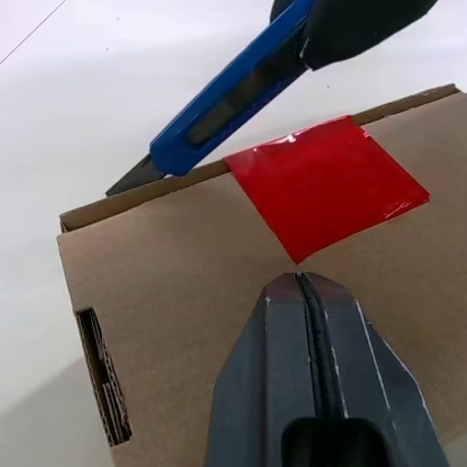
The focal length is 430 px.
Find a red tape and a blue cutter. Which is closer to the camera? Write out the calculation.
Red tape: at (323, 183), depth ≈ 13.7 cm
Blue cutter: at (270, 63), depth ≈ 11.5 cm
Depths: 11.5 < 13.7
Closer to the camera: blue cutter
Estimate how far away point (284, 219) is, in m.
0.127
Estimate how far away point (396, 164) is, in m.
0.141
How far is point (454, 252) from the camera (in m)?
0.116
